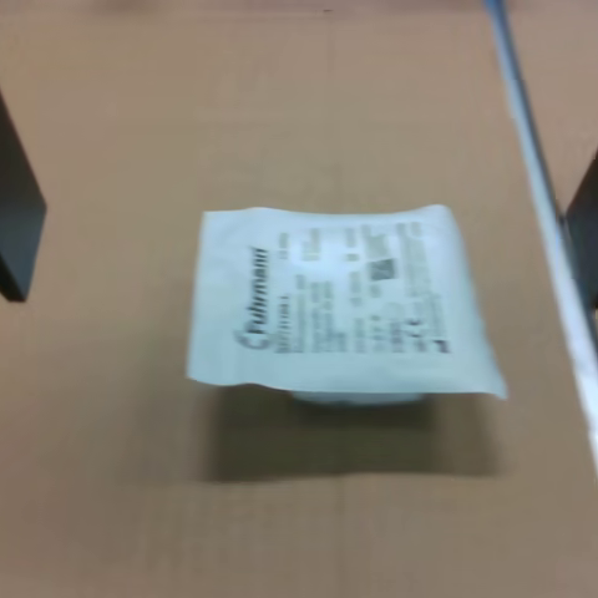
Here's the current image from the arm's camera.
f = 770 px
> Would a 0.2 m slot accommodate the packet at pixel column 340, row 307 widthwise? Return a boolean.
true
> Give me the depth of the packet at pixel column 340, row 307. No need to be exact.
23 cm
